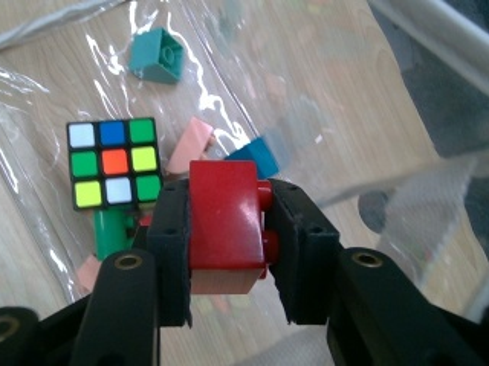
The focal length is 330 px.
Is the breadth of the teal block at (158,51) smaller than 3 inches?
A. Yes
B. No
A
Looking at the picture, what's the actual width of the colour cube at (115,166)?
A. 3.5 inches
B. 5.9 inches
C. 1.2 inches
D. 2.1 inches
D
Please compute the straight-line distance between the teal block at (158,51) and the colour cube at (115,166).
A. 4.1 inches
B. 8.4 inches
A
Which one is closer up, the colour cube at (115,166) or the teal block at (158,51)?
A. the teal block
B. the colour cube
B
